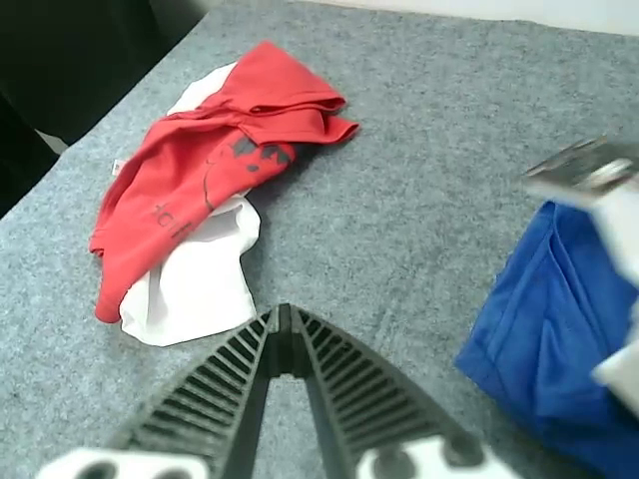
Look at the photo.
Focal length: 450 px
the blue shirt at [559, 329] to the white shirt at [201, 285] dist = 22.8 centimetres.
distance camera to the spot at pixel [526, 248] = 28.3 centimetres.
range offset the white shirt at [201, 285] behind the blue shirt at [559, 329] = 6.7 centimetres.
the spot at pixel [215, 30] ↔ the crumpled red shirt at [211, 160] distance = 27.4 centimetres.
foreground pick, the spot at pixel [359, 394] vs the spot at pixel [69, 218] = The spot at pixel [359, 394].
